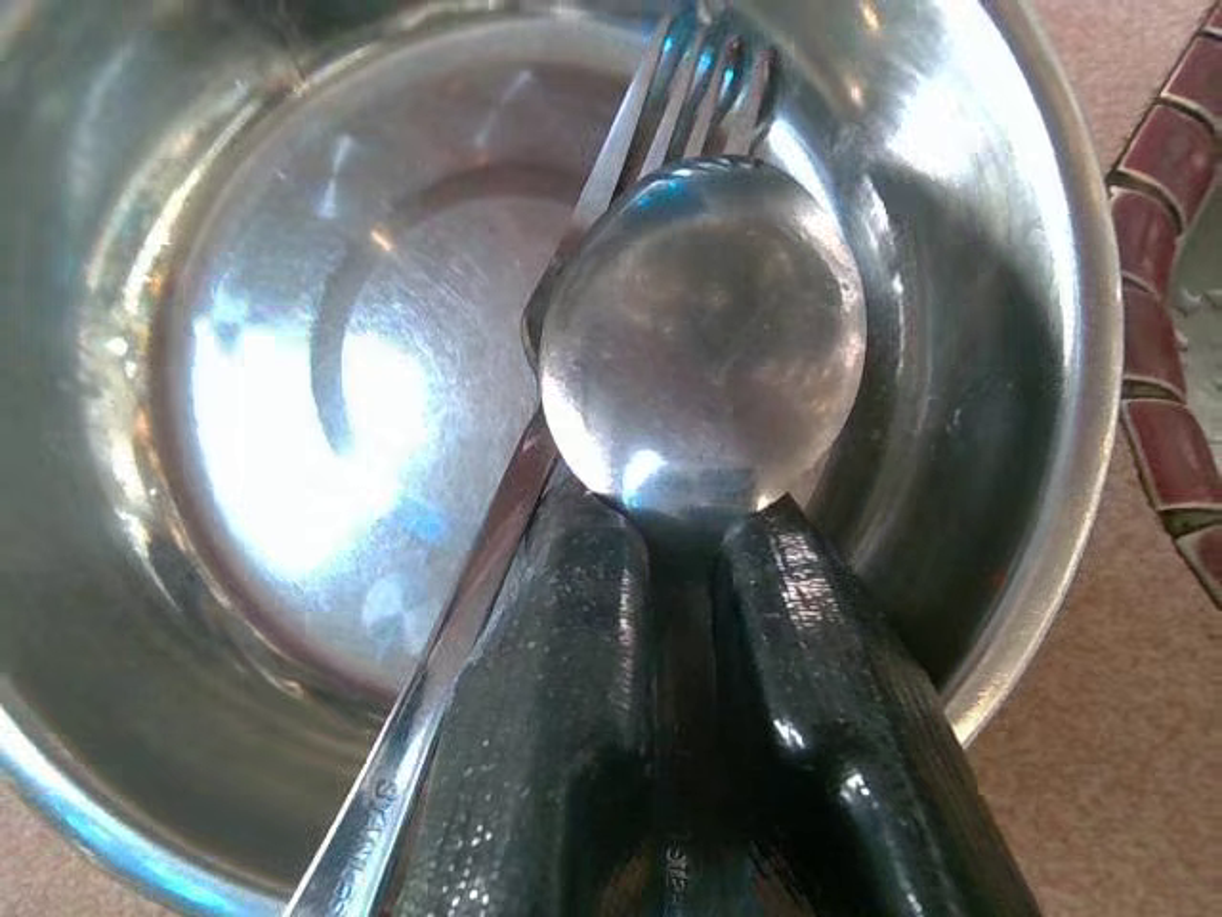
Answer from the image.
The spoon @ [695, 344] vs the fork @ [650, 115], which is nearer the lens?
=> The spoon.
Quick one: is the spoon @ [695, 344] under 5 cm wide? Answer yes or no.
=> Yes.
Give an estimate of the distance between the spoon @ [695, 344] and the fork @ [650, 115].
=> 0.064 m.
